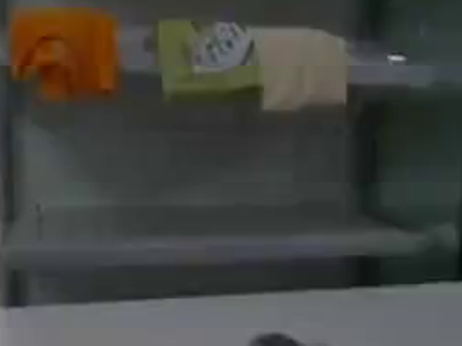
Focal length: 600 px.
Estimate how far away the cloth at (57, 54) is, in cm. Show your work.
True size ≈ 18.0 cm
Edge pixels: (11, 54), (117, 54)
Apparent size = 117 - 11 = 106 px
Distance from the camera = focal length * true size / apparent size = 600 * 18.0 / 106 = 101.9 cm
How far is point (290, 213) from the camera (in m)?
1.511
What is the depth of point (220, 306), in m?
0.620
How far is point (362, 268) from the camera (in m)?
1.688
